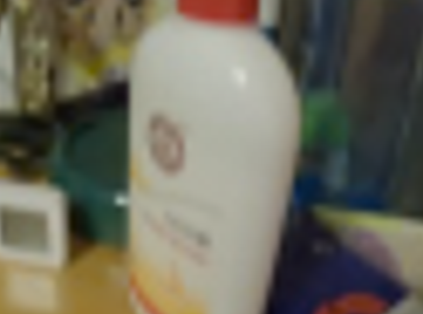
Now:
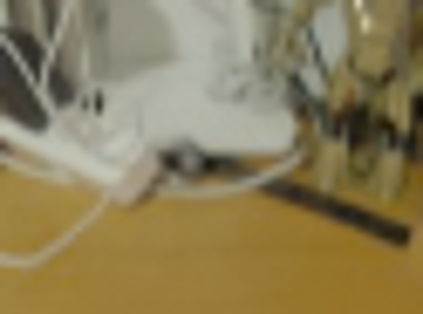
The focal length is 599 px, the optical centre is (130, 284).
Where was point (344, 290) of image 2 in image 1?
out of view
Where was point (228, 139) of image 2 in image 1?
out of view
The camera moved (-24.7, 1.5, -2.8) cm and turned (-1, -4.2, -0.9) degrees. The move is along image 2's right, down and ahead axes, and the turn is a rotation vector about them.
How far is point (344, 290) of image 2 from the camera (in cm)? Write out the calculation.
Same point in image 1: out of view, so can't triangulate
Estimated depth ≈ 31.9 cm
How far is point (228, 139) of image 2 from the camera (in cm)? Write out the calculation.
Same point in image 1: out of view, so can't triangulate
Estimated depth ≈ 40.6 cm
